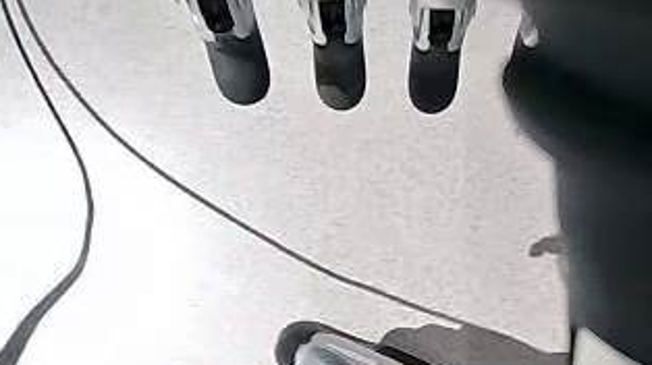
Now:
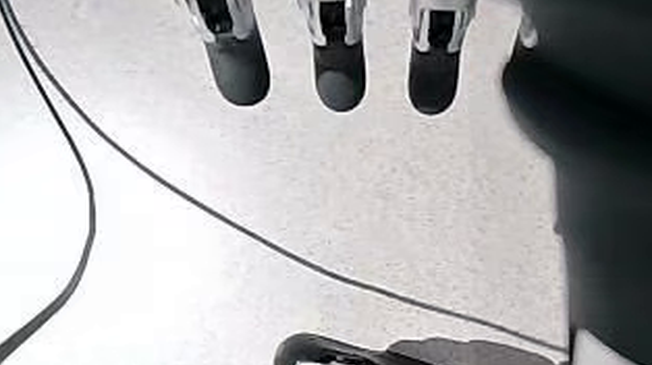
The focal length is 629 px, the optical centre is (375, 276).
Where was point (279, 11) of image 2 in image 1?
[279, 10]
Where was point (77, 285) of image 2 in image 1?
[81, 272]
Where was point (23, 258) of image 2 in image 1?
[29, 250]
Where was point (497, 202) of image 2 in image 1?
[488, 202]
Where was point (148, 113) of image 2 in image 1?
[155, 112]
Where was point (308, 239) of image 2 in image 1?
[308, 236]
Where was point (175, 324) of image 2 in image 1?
[178, 317]
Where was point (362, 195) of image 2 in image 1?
[360, 195]
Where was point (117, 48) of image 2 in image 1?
[125, 50]
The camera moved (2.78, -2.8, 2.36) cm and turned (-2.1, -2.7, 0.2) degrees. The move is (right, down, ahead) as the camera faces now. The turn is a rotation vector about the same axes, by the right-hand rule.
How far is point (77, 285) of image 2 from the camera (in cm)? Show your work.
In image 1: (81, 272)
Lens distortion: small
Corrected for the turn = (81, 272) rotated by (2.1, 2.7, -0.2) degrees = (116, 250)
Disparity in x = 116 - 77 = 39 px
Pixels from centre = 116 - 375 = -259 px
Depth = (focal length · move right - pixels from centre · move ahead) / disparity = (629 · 2.78 - (-259) · 2.36) / 39 = (1748.62 - (-611.24)) / 39 = 2359.86 / 39 = 60.5 cm
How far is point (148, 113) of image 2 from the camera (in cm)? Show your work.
In image 1: (155, 112)
Lens distortion: small
Corrected for the turn = (155, 112) rotated by (2.1, 2.7, -0.2) degrees = (185, 91)
Disparity in x = 185 - 148 = 37 px
Pixels from centre = 185 - 375 = -190 px
Depth = (focal length · move right - pixels from centre · move ahead) / disparity = (629 · 2.78 - (-190) · 2.36) / 37 = (1748.62 - (-448.4)) / 37 = 2197.02 / 37 = 59.4 cm
